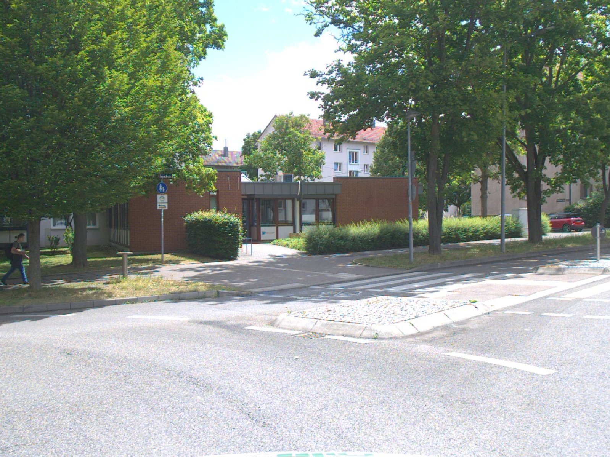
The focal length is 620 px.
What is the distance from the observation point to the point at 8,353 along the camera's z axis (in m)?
8.66

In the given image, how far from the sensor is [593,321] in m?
9.44

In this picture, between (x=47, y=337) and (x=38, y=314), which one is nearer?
(x=47, y=337)

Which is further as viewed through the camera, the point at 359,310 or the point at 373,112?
the point at 373,112

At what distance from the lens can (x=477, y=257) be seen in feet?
75.1

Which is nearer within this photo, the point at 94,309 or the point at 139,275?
the point at 94,309

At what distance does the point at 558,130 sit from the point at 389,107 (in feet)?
37.9

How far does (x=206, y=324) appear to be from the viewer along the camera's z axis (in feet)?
35.3

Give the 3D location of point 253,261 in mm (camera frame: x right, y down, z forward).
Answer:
(-2015, 1217, 24214)

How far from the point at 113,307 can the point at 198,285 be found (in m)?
3.50

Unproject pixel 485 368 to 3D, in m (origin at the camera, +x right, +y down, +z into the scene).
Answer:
(1.95, 1.44, 6.69)

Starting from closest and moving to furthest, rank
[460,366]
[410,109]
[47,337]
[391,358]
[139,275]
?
[460,366] → [391,358] → [47,337] → [139,275] → [410,109]

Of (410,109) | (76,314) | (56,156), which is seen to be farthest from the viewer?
(410,109)

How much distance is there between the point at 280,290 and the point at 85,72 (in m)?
7.16

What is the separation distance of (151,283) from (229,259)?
725cm

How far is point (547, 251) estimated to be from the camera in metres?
25.8

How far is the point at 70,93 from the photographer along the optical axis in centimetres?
1387

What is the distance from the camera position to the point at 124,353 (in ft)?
26.7

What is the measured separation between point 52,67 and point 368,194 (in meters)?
26.1

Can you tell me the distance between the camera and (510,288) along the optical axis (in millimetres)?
14032

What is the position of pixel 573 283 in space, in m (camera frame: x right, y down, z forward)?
(6.16, 1.21, 14.23)

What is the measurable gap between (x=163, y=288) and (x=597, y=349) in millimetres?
11808

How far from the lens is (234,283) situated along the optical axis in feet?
59.3
